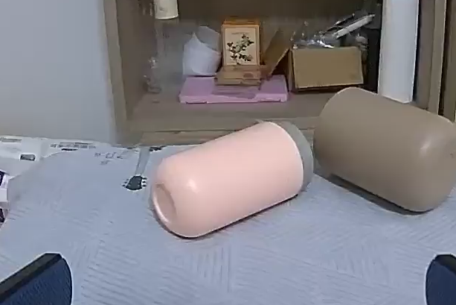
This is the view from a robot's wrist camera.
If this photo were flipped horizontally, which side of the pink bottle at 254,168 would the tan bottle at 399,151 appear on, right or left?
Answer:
Left.
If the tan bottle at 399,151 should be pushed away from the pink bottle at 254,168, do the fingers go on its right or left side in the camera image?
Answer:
Left.
